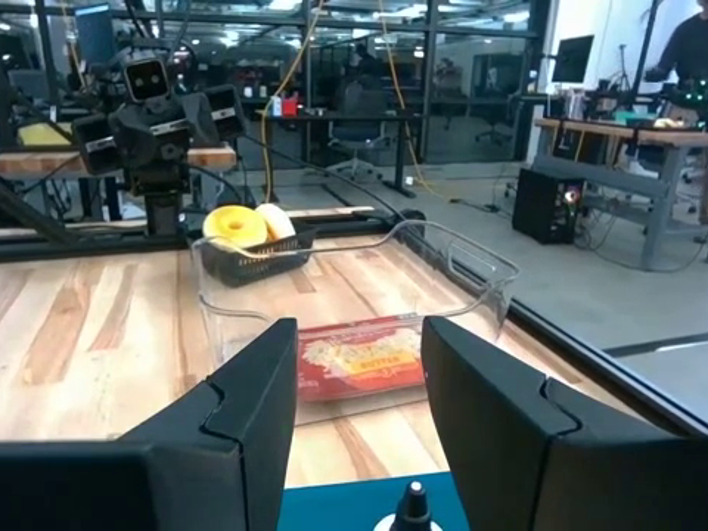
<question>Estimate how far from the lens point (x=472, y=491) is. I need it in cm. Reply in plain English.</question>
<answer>The z-distance from the camera to point (x=472, y=491) is 8.2 centimeters.</answer>
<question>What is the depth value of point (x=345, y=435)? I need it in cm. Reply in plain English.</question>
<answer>Relative to the camera, point (x=345, y=435) sits at a depth of 35.5 centimeters.</answer>
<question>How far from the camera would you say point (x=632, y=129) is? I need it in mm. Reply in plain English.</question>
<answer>The z-distance from the camera to point (x=632, y=129) is 2985 millimeters.</answer>
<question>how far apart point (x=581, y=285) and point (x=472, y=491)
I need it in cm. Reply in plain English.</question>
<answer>Measured point to point, point (x=581, y=285) and point (x=472, y=491) are 298.4 centimeters apart.</answer>
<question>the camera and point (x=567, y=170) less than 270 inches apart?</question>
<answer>Yes</answer>
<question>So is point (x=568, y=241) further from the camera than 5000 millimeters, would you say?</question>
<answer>No</answer>
